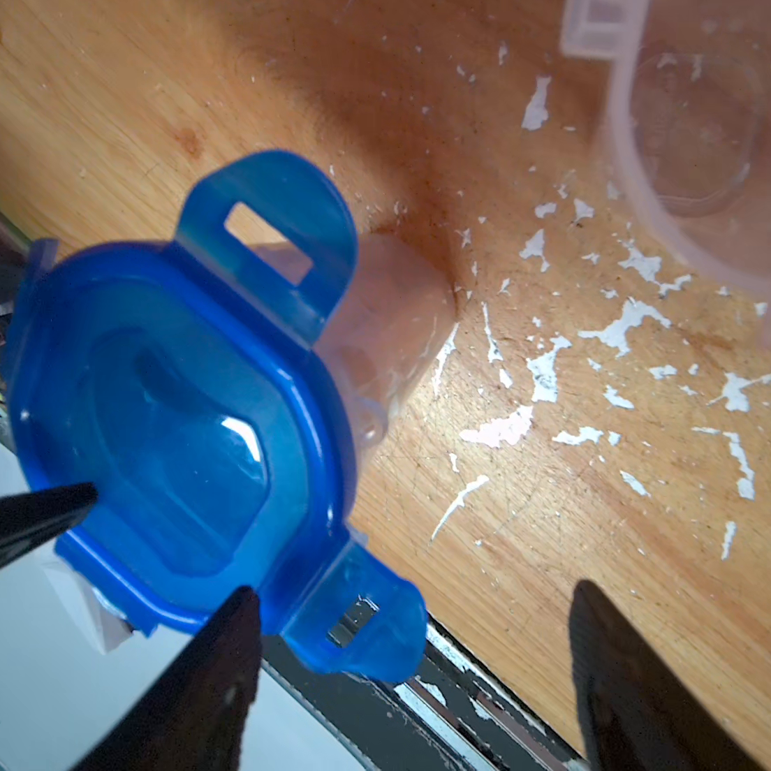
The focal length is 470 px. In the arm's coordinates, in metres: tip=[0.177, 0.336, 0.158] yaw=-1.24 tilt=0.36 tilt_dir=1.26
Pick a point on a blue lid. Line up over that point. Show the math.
Blue lid: at (173, 397)
Spot straight below the gripper: (421, 607)
Error right in the image ≈ -0.052 m
Error up in the image ≈ 0.039 m
Image right, in the arm's axes = (cos(yaw), sin(yaw)) = (cos(-1.24), sin(-1.24)) = (0.325, -0.946)
Image up, in the arm's axes = (-sin(yaw), cos(yaw)) = (0.946, 0.325)
Move = error right × image right + error up × image up = -0.052 × (0.325, -0.946) + 0.039 × (0.946, 0.325) = (0.020, 0.062) m
New position = tip + move = (0.177, 0.336) + (0.020, 0.062) = (0.197, 0.398) m
Distance to move = √(0.020² + 0.062²) = 0.065 m
Lined up already (within 0.02 m)? 0.065 ≥ 0.02, so no
